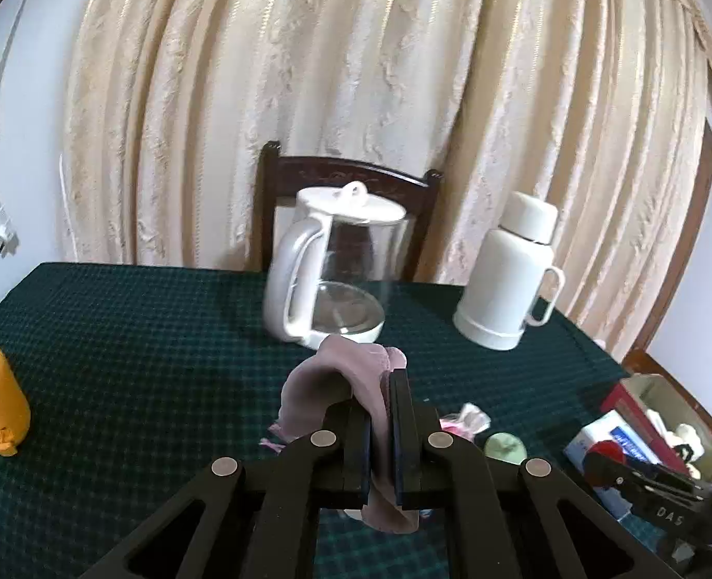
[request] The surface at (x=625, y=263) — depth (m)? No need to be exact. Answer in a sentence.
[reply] Relative to the camera, the surface at (x=625, y=263) sits at a depth of 0.99 meters.
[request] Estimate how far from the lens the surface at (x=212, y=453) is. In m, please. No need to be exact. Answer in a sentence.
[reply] The scene depth at the surface at (x=212, y=453) is 0.24 meters.
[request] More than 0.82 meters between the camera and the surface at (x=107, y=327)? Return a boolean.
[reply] false
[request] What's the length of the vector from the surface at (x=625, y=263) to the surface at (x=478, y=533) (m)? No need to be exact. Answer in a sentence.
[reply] As the crow flies, the surface at (x=625, y=263) to the surface at (x=478, y=533) is 1.46 meters.
